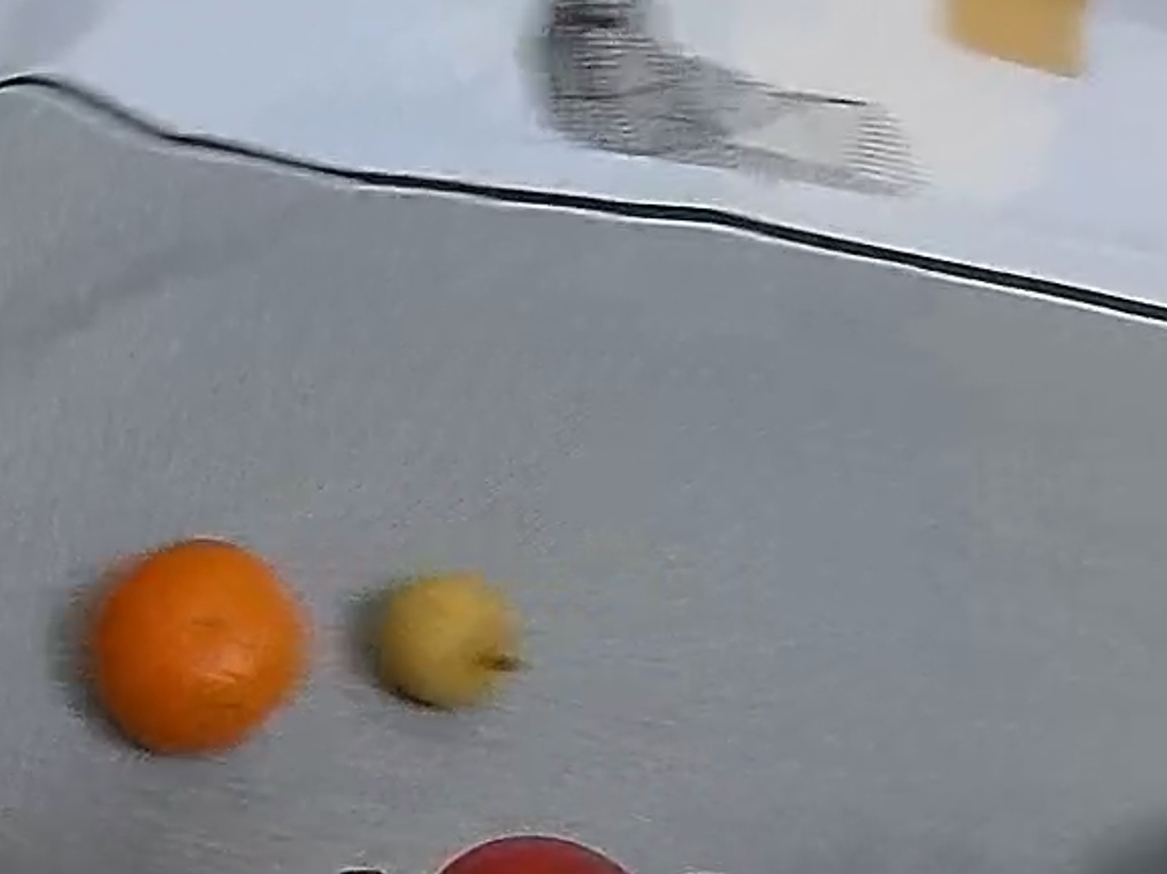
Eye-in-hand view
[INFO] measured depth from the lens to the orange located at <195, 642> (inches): 10.2
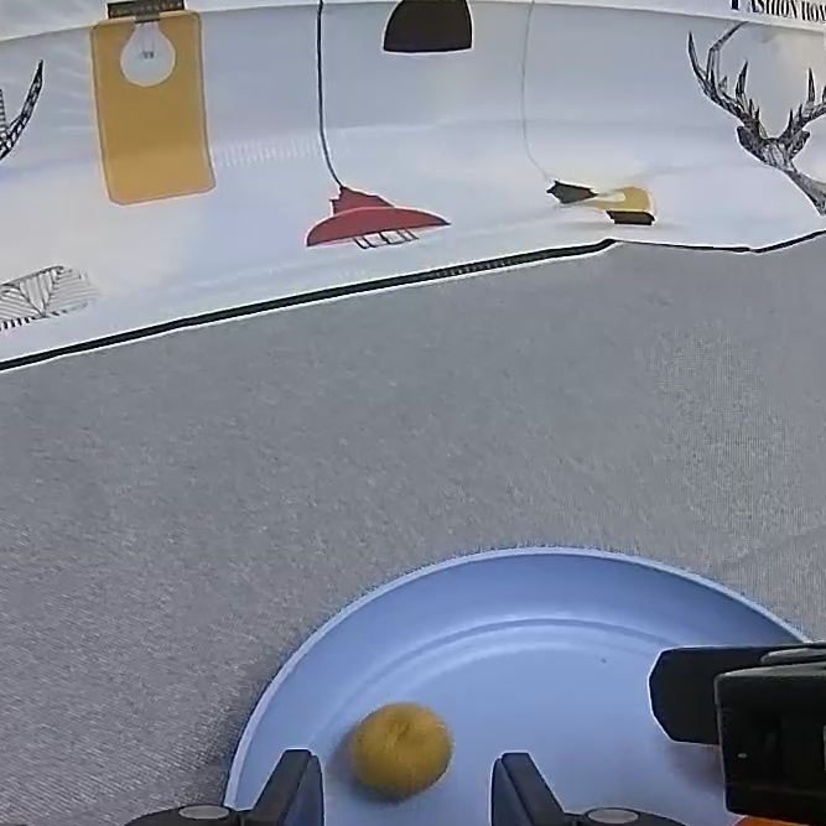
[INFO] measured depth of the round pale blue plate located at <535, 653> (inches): 11.3
